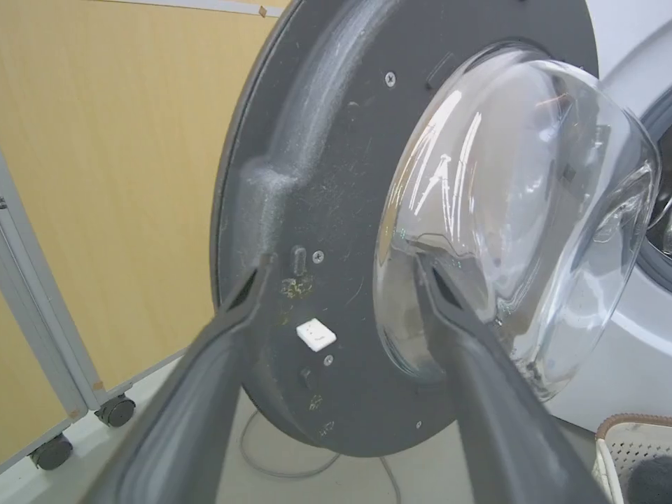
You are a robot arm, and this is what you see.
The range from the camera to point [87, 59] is 561 millimetres.
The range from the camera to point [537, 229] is 234 millimetres.
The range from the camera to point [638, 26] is 360 millimetres.
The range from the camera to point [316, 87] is 178 millimetres.
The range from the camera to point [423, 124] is 208 millimetres.
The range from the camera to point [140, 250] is 694 millimetres.
